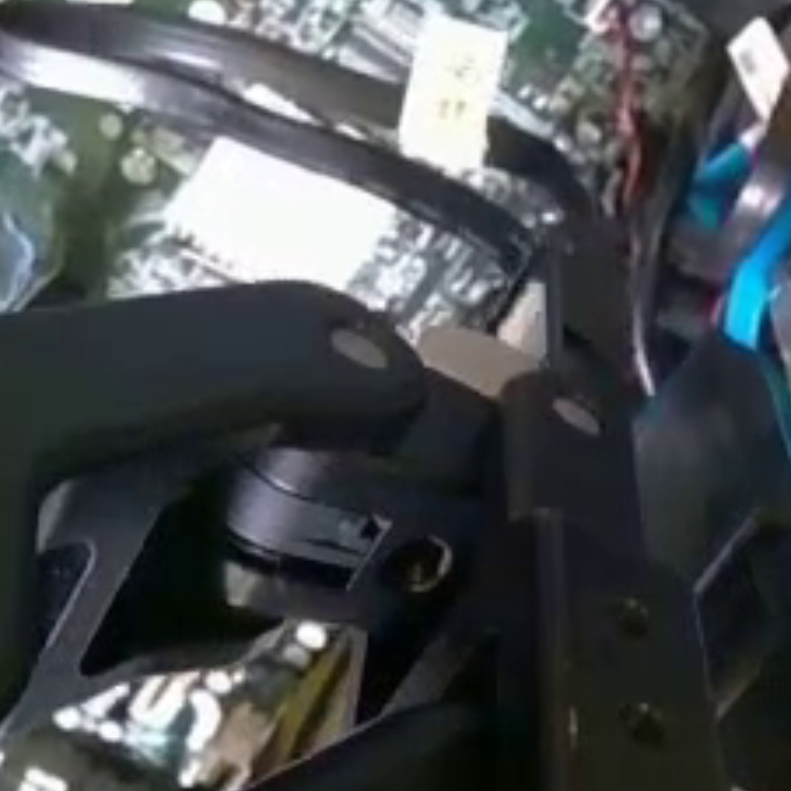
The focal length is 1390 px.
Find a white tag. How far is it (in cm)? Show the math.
Pixel: (456, 57)
Edges: (407, 85), (493, 102)
Size in the image = √((493 - 407)² + (102 - 85)²) = 88 px
Real size ≈ 1.3 cm
Depth = focal length × real size / size in the image = 1390 × 1.3 / 88 = 20.5 cm
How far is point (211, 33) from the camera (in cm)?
20.2
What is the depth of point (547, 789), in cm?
7.5
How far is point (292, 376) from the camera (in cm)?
10.1
